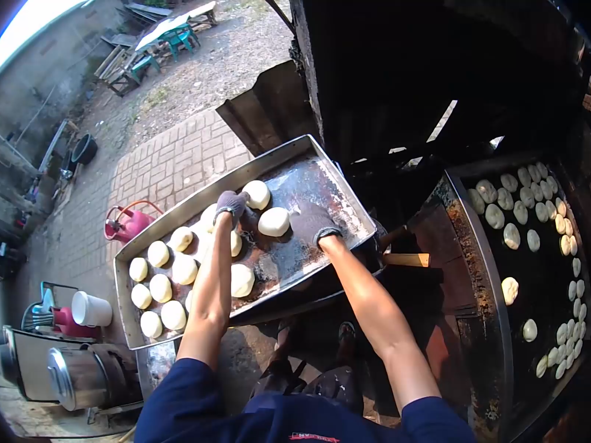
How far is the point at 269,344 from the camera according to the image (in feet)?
4.11

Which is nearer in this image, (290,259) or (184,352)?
(184,352)

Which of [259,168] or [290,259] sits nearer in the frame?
[290,259]

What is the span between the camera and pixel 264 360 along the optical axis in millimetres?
1238

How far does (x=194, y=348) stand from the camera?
0.27 metres

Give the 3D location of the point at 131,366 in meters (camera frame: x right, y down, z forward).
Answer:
(-1.255, 1.099, 1.124)

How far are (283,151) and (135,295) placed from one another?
2.231 ft

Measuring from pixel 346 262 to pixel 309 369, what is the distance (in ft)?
3.88

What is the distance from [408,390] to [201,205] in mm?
700

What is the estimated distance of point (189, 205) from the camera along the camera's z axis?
663 mm

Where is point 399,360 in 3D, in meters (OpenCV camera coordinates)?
(0.159, 0.211, 0.272)

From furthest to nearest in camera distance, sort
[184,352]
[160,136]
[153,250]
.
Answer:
[160,136]
[153,250]
[184,352]

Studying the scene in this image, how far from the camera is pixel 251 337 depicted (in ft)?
4.24

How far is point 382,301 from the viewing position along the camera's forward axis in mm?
330

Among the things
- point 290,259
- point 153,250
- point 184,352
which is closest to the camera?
point 184,352

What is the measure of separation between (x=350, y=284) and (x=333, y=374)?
0.46 metres

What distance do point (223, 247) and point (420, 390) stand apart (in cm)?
43.7

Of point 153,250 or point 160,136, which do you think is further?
point 160,136

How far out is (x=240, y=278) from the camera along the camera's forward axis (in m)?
0.54

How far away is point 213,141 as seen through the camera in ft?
6.54

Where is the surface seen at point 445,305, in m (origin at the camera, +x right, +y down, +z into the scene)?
(0.552, 0.307, 0.662)

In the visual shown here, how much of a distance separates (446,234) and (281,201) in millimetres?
528

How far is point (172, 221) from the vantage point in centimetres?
67.1
